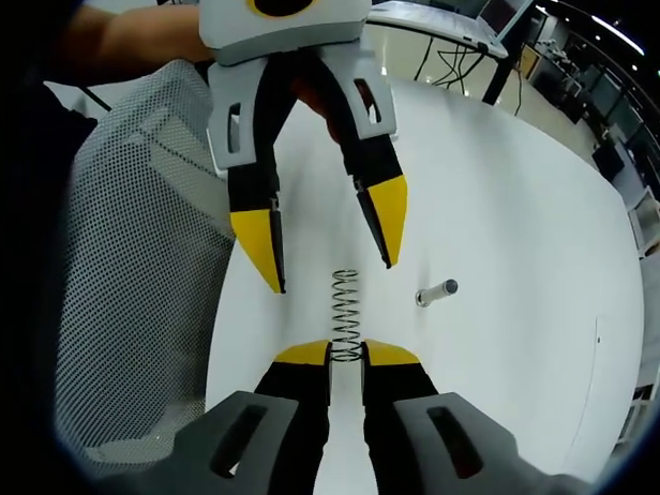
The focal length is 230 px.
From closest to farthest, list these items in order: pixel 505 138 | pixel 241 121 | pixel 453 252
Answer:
pixel 241 121, pixel 453 252, pixel 505 138

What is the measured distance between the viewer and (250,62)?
8.1 cm

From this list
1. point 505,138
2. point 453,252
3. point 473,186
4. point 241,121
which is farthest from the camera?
point 505,138

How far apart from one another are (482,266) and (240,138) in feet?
0.810

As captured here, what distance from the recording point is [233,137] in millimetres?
94

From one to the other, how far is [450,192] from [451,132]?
0.421 ft

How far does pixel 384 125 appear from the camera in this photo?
9.7cm

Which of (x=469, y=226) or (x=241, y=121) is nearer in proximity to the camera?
(x=241, y=121)

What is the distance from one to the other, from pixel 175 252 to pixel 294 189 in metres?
0.145

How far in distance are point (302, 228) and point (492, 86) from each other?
589 millimetres

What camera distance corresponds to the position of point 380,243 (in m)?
0.113

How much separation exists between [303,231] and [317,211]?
0.087ft

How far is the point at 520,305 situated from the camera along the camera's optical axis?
18.6 cm

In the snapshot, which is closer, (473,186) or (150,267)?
(150,267)

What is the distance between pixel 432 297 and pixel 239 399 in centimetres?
15.7

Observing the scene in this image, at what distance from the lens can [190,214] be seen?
209 millimetres

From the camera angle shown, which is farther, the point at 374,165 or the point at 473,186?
the point at 473,186

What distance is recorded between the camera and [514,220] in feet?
0.743

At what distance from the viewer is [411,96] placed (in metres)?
0.318

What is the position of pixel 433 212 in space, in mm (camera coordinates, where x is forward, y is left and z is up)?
(230, -113, 38)

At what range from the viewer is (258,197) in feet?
0.330

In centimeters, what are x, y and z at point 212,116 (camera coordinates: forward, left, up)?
(8.8, 5.9, 6.5)

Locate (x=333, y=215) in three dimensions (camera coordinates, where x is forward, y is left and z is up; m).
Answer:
(0.229, -0.004, 0.032)
